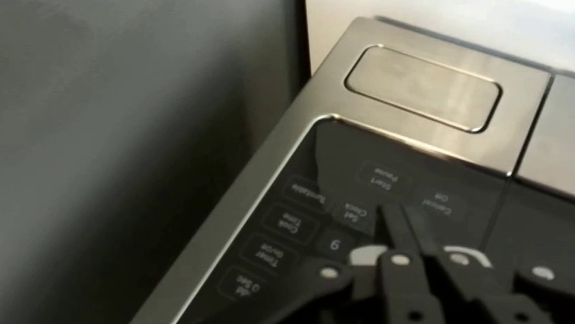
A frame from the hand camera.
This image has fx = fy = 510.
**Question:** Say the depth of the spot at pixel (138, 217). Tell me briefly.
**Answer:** In camera coordinates, the spot at pixel (138, 217) has a depth of 27.4 cm.

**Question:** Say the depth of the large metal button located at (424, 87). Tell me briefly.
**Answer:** In camera coordinates, the large metal button located at (424, 87) has a depth of 22.4 cm.

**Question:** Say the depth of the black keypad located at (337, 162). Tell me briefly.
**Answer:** In camera coordinates, the black keypad located at (337, 162) has a depth of 20.7 cm.

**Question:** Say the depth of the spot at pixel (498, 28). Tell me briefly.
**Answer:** In camera coordinates, the spot at pixel (498, 28) has a depth of 23.6 cm.

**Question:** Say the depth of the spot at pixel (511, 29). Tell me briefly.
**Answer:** In camera coordinates, the spot at pixel (511, 29) has a depth of 23.3 cm.

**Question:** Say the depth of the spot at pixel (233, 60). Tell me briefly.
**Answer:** In camera coordinates, the spot at pixel (233, 60) has a depth of 28.4 cm.

